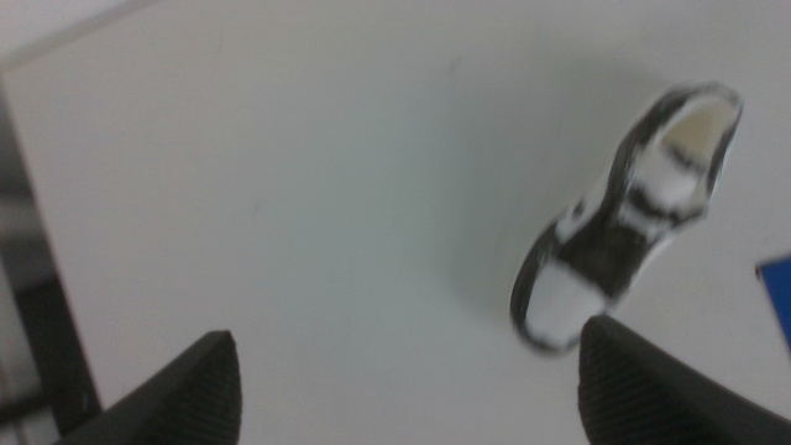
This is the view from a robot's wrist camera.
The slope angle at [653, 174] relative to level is 12°.
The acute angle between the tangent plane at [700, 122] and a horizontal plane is 14°.
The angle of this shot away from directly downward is 8°.
